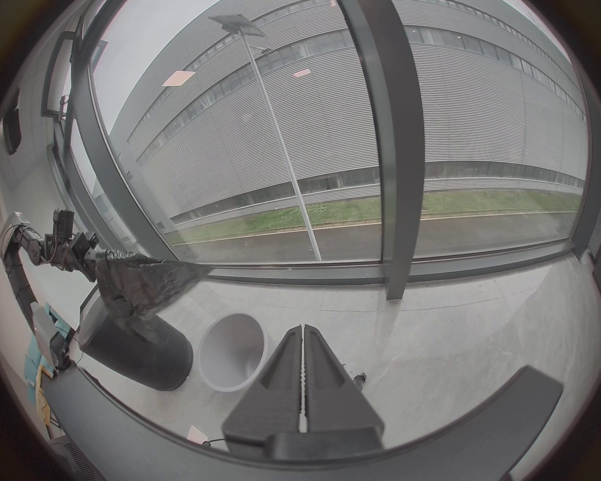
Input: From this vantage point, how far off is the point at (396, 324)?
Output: Around 0.488 metres.
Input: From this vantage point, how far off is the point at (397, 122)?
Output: Around 0.233 metres.
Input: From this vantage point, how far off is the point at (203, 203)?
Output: Around 0.686 metres.
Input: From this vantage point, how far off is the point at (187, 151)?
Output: Around 0.529 metres.
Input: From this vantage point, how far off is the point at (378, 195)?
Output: Around 0.491 metres.
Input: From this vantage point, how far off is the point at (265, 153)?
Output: Around 0.490 metres.
